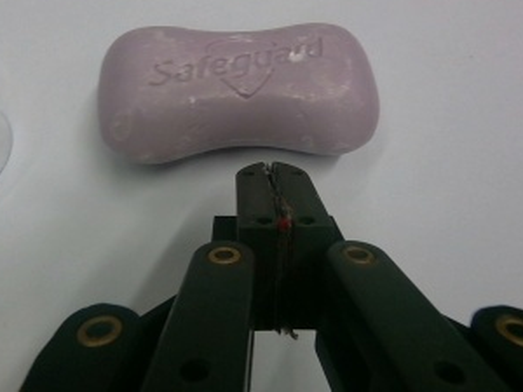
Operator: What does the purple soap bar at pixel (204, 91) measure lengthwise?
A. 22 mm B. 55 mm C. 88 mm D. 35 mm
Robot: C. 88 mm
Operator: What's the actual width across the purple soap bar at pixel (204, 91)?
A. 17 mm B. 37 mm
Robot: B. 37 mm
Operator: Distance of the purple soap bar at pixel (204, 91) from the lens?
A. 192 mm B. 114 mm
Robot: B. 114 mm
